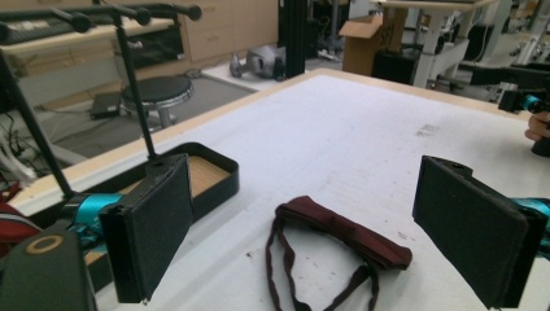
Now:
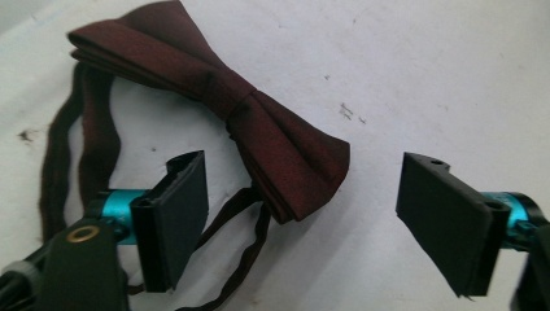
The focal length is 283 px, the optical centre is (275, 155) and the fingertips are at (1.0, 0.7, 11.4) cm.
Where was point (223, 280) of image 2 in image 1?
out of view
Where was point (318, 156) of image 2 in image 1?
[395, 248]
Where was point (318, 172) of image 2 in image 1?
[397, 254]
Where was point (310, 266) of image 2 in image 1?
out of view
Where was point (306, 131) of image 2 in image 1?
[385, 239]
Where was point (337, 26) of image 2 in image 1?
[384, 199]
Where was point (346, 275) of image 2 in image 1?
out of view
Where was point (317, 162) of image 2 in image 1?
[395, 250]
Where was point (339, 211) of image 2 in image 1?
[417, 285]
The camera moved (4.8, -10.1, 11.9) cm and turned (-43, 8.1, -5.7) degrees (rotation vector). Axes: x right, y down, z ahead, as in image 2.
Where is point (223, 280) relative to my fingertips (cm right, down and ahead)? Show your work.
Match in image 1: out of view, so can't triangulate
Depth by eye ≈ 11.9 cm
Right of the camera = (x − centre x) × depth / focal length = (223 − 275) × 11.9 / 283 = -2.2 cm
Down from the camera = (y − centre y) × depth / focal length = (280 − 155) × 11.9 / 283 = 5.3 cm
From the fingertips = (right, down, depth) − fingertips = (-2.2, 5.3, 11.9) − (1.0, 0.7, 11.4) = (-3.2, 4.6, 0.5) cm
Is that point where the fingertips would close? no
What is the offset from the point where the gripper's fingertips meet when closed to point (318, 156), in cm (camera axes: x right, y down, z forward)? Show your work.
Match in image 1: (395, 248)
Lens distortion: small
Corrected for the turn = (395, 248) rotated by (43, -8.1, 5.7) degrees = (353, 35)
Shift in y = 35 − 156 = -121 px
Pixels from centre = 35 − 155 = -120 px
Depth = (focal length × move down − pixels from centre × move ahead) / shift = (283 × (-10.1) − (-120) × 11.9) / (-121) = (-2858.3 − (-1428)) / (-121) = -1430.3 / (-121) = 11.8 cm
Right of the camera = (x − centre x) × depth / focal length = (318 − 275) × 11.8 / 283 = 1.8 cm
Down from the camera = (y − centre y) × depth / focal length = (156 − 155) × 11.8 / 283 = 0.0 cm
From the fingertips = (right, down, depth) − fingertips = (1.8, 0.0, 11.8) − (1.0, 0.7, 11.4) = (0.8, -0.7, 0.4) cm
Is that point where the fingertips would close? maybe
